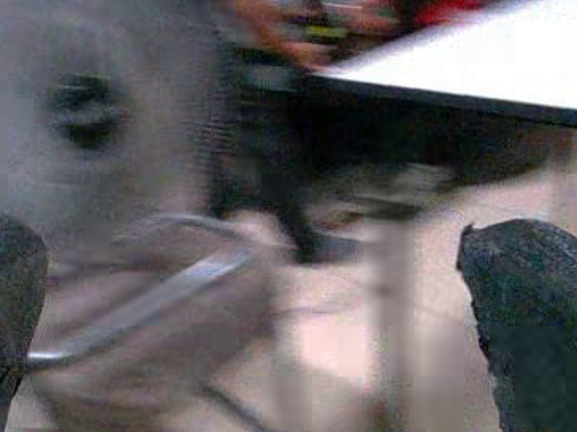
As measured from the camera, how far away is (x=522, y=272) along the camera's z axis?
0.09m

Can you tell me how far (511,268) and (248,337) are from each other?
2.717 feet

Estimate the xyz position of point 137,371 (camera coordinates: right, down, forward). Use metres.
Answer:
(-0.193, 0.197, 0.809)

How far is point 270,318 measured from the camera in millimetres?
914

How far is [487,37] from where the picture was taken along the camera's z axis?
85.9cm

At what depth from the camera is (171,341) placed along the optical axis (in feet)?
2.73

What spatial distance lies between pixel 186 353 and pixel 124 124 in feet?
1.01

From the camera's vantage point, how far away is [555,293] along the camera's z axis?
0.08 metres

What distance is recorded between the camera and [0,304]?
3.14 inches

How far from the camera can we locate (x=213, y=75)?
0.83 meters

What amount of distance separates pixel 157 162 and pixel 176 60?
0.427 feet

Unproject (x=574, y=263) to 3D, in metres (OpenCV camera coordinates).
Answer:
(0.034, 0.006, 0.083)

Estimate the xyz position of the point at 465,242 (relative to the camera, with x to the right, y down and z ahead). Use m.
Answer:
(0.027, 0.004, 0.104)

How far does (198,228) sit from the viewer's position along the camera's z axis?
923 millimetres

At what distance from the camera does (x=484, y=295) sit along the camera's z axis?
0.10m

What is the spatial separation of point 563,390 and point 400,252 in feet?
2.60

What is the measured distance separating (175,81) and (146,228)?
20.3 cm
